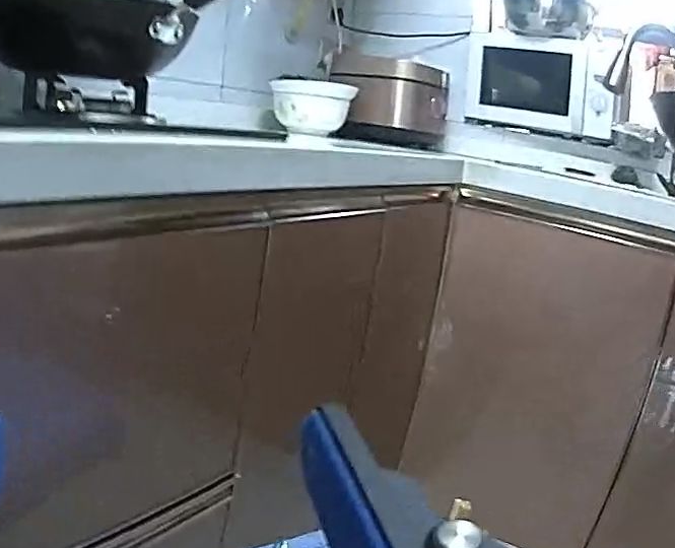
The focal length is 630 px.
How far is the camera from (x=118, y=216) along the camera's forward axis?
46.7 cm

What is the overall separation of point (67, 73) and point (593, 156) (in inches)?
51.02

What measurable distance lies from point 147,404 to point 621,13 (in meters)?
1.574

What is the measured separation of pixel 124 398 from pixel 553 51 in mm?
1428

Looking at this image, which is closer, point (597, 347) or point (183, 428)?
point (183, 428)

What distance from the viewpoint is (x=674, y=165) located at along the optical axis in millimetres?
1298

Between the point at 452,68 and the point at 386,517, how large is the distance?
5.705ft

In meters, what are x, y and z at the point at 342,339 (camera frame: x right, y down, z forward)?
(0.009, 0.091, 0.879)

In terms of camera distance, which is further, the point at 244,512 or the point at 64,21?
the point at 244,512

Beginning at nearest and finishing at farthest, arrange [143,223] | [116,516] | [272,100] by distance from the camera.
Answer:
[143,223]
[116,516]
[272,100]

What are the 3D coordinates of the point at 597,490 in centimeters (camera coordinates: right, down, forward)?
(52.6, 40.5, 108.4)

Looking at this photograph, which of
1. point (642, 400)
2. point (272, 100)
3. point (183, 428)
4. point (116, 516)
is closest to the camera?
point (116, 516)

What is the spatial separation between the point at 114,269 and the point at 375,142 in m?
1.148

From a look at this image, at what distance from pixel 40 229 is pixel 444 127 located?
1471 millimetres

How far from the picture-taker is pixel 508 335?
1.152m

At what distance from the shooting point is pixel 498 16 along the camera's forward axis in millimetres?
1603

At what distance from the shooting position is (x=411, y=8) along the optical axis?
5.597 feet

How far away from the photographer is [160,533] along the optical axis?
0.613 meters

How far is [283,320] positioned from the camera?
0.726m

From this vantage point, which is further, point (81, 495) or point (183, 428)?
point (183, 428)

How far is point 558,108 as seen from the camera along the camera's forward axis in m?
1.524

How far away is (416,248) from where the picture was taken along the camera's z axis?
1045 millimetres

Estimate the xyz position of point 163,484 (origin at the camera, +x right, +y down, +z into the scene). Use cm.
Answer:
(-17.1, 22.1, 60.5)
